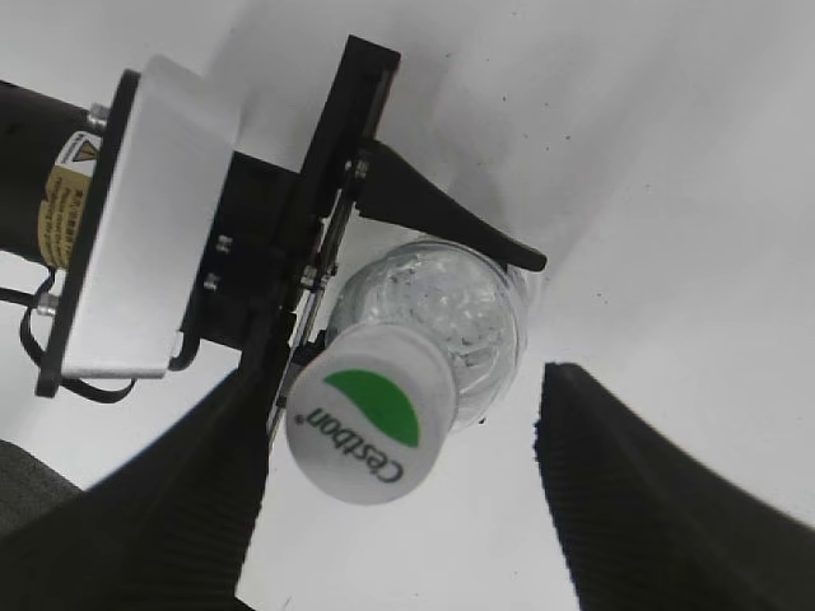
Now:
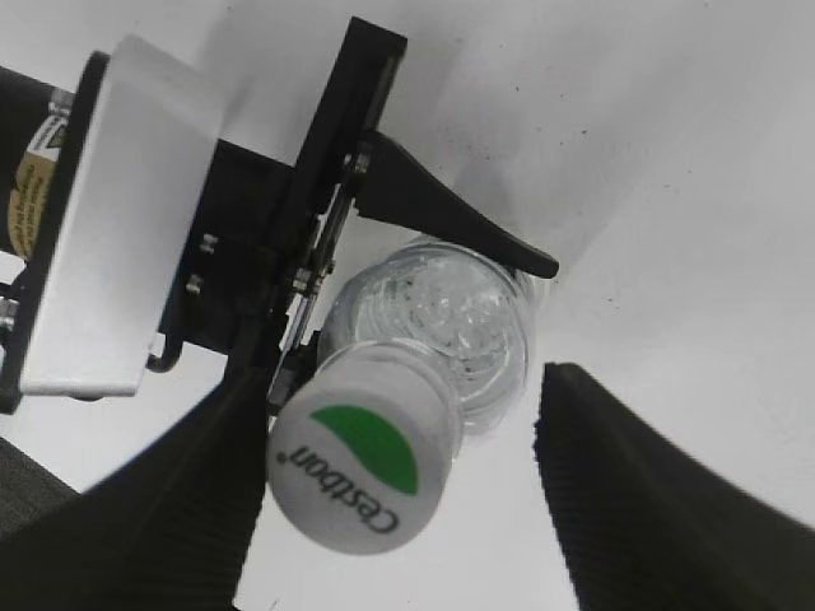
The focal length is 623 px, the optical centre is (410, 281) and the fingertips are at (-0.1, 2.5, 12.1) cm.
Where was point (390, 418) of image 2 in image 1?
[394, 380]
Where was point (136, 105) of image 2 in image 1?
[164, 118]
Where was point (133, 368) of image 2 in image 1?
[163, 351]
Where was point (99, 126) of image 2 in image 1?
[133, 136]
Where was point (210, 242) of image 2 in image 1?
[225, 242]
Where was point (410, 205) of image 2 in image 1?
[407, 206]
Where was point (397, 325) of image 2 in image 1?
[399, 319]
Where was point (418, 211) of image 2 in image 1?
[415, 211]
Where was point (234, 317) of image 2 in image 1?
[248, 312]
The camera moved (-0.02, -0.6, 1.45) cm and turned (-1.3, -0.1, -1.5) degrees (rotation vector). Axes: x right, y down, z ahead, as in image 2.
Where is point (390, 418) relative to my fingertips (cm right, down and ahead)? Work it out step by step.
Match in image 1: (394, 380)
Lens distortion: small
Corrected for the turn = (394, 380) rotated by (1.3, 0.1, 1.5) degrees = (393, 365)
Disparity in y = 365 − 418 = -53 px
Pixels from centre = 365 − 281 = 84 px
Depth = (focal length × move down − pixels from centre × move ahead) ÷ disparity = (623 × (-0.6) − 84 × 1.45) ÷ (-53) = (-373.8 − 121.8) ÷ (-53) = -495.6 ÷ (-53) = 9.4 cm
Right of the camera = (x − centre x) × depth ÷ focal length = (390 − 410) × 9.4 ÷ 623 = -0.3 cm
Down from the camera = (y − centre y) × depth ÷ focal length = (418 − 281) × 9.4 ÷ 623 = 2.1 cm
Offset = (right, down, depth) − fingertips = (-0.3, 2.1, 9.4) − (-0.1, 2.5, 12.1) = (-0.2, -0.4, -2.7) cm
Between the fingers? maybe
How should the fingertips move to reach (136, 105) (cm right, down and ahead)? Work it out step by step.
Match in image 1: (164, 118)
Lens distortion: small
Corrected for the turn = (164, 118) rotated by (1.3, 0.1, 1.5) degrees = (168, 96)
Disparity in x = 168 − 136 = 32 px
Pixels from centre = 168 − 410 = -242 px
Depth = (focal length × move right − pixels from centre × move ahead) ÷ disparity = (623 × (-0.02) − (-242) × 1.45) ÷ 32 = (-12.46 − (-350.9)) ÷ 32 = 338.44 ÷ 32 = 10.6 cm
Right of the camera = (x − centre x) × depth ÷ focal length = (136 − 410) × 10.6 ÷ 623 = -4.7 cm
Down from the camera = (y − centre y) × depth ÷ focal length = (105 − 281) × 10.6 ÷ 623 = -3.0 cm
Offset = (right, down, depth) − fingertips = (-4.7, -3.0, 10.6) − (-0.1, 2.5, 12.1) = (-4.6, -5.5, -1.5) cm
Between the fingers? no
